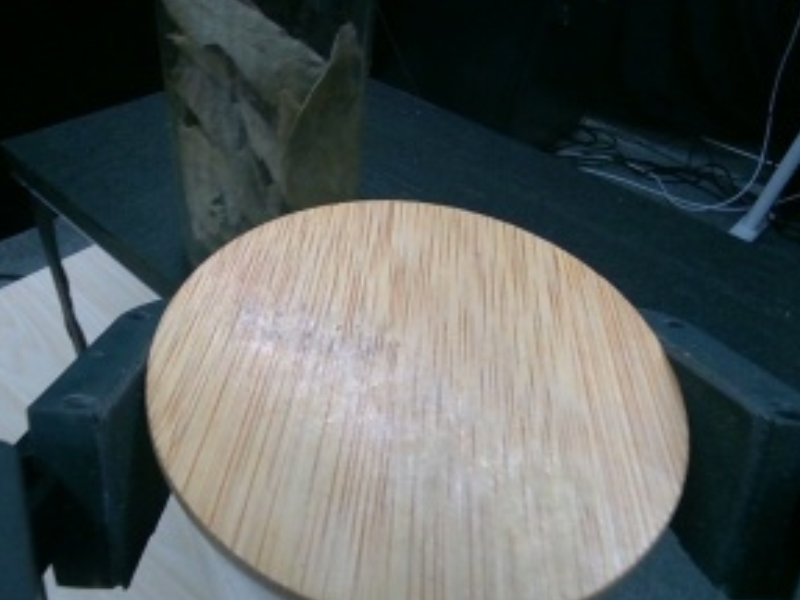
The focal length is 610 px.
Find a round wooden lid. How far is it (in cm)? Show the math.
Position in the image: (415, 426)
Edges: (148, 415), (684, 415)
Apparent size = 684 − 148 = 536 px
Actual size ≈ 6.4 cm
Depth = focal length × actual size / apparent size = 610 × 6.4 / 536 = 7.3 cm
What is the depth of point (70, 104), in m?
1.34
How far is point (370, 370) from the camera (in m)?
0.07
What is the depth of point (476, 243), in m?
0.09
